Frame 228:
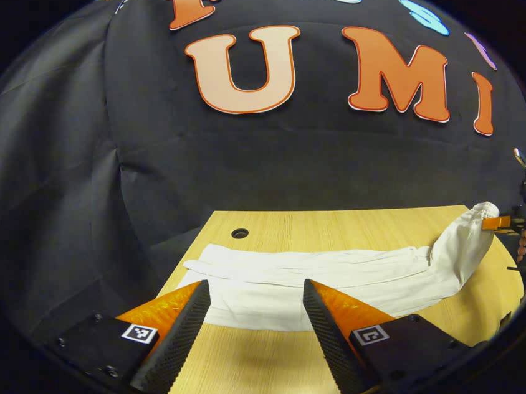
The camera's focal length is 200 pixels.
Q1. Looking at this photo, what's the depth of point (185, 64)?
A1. Close to 38.3cm.

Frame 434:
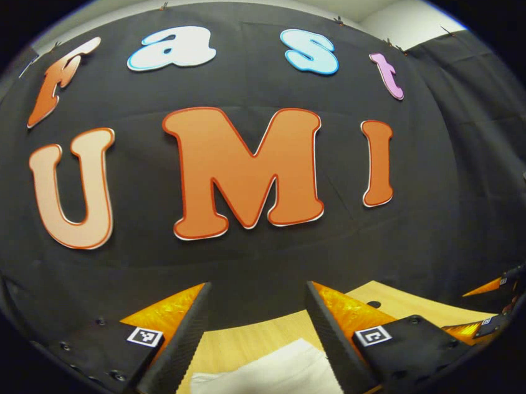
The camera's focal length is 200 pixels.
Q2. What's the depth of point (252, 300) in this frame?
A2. That's 47.7cm.

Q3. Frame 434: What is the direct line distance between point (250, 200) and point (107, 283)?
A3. Approximately 43.3cm.

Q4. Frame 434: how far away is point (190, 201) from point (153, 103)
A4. About 25.2cm, straight-line.

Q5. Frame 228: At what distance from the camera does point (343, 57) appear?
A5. It's roughly 33.6cm from the lens.

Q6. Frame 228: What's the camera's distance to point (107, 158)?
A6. Roughly 52.4cm.

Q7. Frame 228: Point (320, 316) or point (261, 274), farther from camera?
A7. Point (261, 274) is further.

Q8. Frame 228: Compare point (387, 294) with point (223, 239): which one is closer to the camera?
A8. Point (387, 294) is in front.

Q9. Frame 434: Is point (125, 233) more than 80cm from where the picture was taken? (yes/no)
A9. No.

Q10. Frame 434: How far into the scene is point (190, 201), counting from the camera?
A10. Roughly 38.7cm from the viewpoint.

